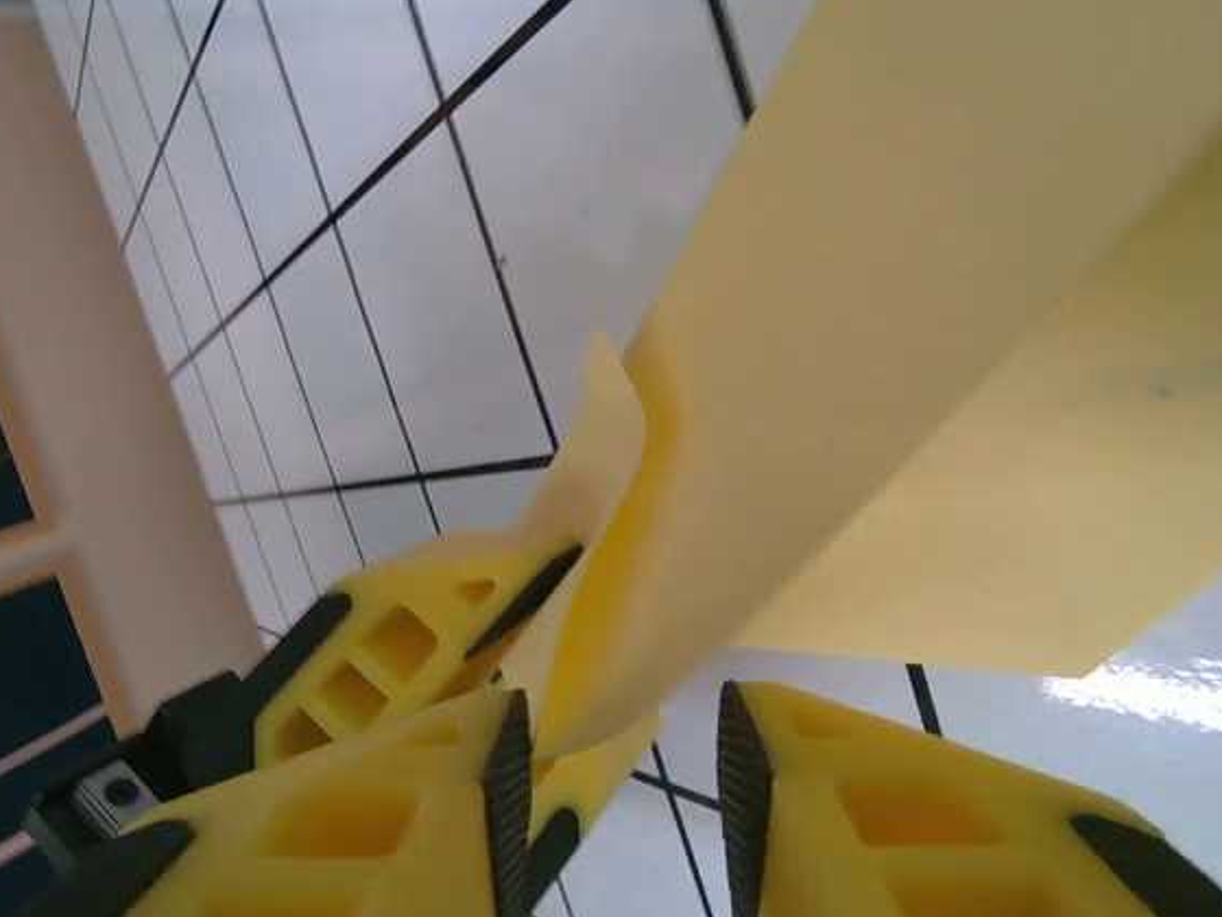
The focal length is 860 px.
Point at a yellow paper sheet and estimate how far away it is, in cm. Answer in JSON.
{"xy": [1022, 51], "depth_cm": 11.3}
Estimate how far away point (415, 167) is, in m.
0.254
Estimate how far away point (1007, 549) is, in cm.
14.0
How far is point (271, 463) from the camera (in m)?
0.486
